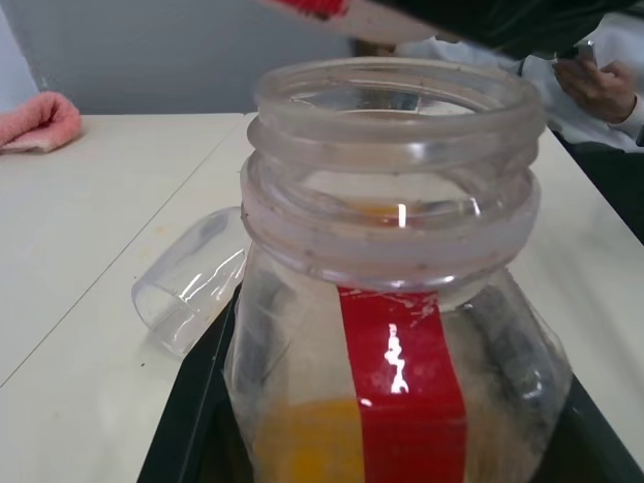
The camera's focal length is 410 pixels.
Query: How far do you reckon the surface at x=592, y=191 is from the surface at x=19, y=336 in centimeters?
Result: The distance separating the surface at x=592, y=191 and the surface at x=19, y=336 is roughly 46.5 centimeters.
Query: How far is the surface at x=50, y=128 away from the surface at x=87, y=423 in centimeters?
Result: The estimated distance from the surface at x=87, y=423 to the surface at x=50, y=128 is 49.8 centimeters.
Query: how far away is the surface at x=101, y=417 from the camera in this shot
I need it in centimeters.
Result: Looking through the camera, the surface at x=101, y=417 is about 21.3 centimeters away.
Query: Estimate the distance from the camera to the surface at x=102, y=340. I need it in centimeters.
Result: Seen from the camera, the surface at x=102, y=340 lies at a depth of 25.7 centimeters.
